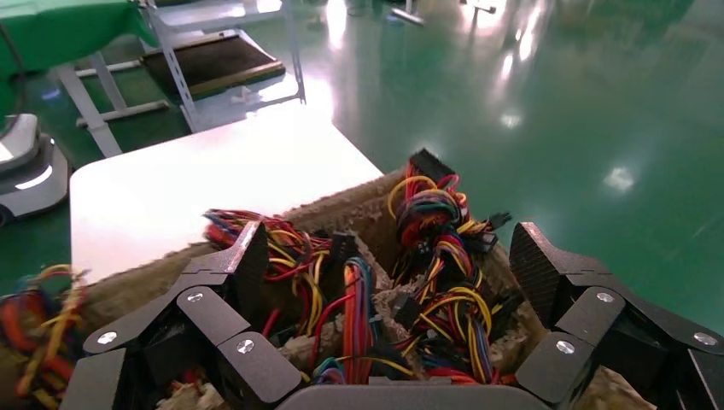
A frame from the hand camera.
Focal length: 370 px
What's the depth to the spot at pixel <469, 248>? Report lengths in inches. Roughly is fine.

11in.

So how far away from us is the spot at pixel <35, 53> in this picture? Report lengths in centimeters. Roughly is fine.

104cm.

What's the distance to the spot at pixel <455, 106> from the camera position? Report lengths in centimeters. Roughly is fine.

235cm.

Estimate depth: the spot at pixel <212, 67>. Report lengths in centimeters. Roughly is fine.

173cm.

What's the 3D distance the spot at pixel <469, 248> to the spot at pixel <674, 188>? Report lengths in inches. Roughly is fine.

78in.

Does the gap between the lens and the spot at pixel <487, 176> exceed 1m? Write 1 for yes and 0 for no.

1

